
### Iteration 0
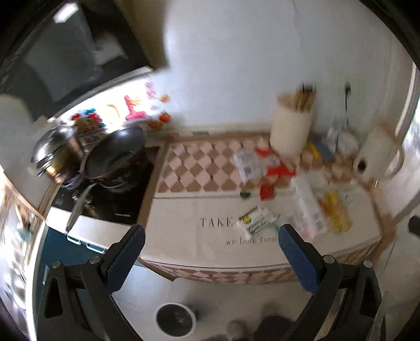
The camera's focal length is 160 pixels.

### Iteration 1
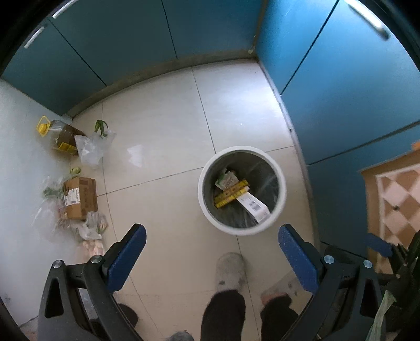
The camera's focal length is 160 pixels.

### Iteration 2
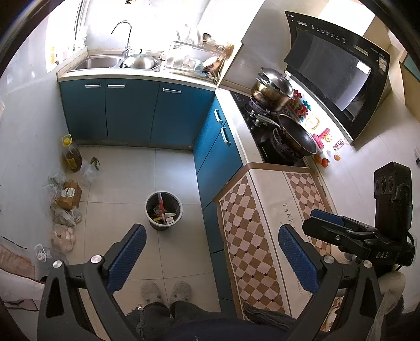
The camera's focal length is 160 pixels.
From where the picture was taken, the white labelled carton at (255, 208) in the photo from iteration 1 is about 44.0 cm away.
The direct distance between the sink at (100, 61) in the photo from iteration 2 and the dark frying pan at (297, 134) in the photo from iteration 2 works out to 165.8 cm.
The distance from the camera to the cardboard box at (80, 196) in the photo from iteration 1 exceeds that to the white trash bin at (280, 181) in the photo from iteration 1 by 12.3 cm.
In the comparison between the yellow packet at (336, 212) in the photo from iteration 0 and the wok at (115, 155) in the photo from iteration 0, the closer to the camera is the yellow packet.
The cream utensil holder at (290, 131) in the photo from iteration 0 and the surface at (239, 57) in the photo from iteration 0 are 31.7 cm apart.
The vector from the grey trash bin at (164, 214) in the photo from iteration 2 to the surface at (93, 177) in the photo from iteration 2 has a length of 63.8 cm.
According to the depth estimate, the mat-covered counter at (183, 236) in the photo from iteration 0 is 40.5 cm from the camera.
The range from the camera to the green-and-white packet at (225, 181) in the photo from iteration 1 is 57.8 cm.
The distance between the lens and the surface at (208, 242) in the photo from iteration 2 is 106.1 cm.
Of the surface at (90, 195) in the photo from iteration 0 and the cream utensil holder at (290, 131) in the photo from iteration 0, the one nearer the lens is the cream utensil holder at (290, 131) in the photo from iteration 0.
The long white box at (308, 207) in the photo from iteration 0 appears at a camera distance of 39.8 cm.
